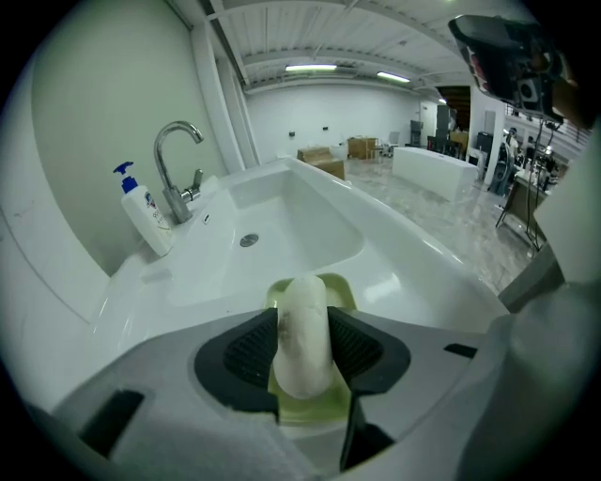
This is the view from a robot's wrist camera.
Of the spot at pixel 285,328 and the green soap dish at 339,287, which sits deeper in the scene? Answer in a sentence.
Of the pair the spot at pixel 285,328 and the green soap dish at 339,287, the one farther out is the green soap dish at 339,287.
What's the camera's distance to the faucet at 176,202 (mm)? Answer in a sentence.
Relative to the camera, the faucet at 176,202 sits at a depth of 323 mm.
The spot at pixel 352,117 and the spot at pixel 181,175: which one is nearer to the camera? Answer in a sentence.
Weighing the spot at pixel 352,117 against the spot at pixel 181,175 for camera distance, the nearer is the spot at pixel 181,175.
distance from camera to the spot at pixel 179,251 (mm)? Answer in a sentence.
In this image, the depth of the spot at pixel 179,251 is roughly 245 mm.
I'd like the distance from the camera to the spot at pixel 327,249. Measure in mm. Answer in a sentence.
Along the camera's viewing axis, the spot at pixel 327,249 is 325 mm out.
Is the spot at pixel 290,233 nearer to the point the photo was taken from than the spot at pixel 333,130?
Yes
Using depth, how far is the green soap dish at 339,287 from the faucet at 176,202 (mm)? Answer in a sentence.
The Euclidean distance from the green soap dish at 339,287 to the faucet at 176,202 measures 462 mm.
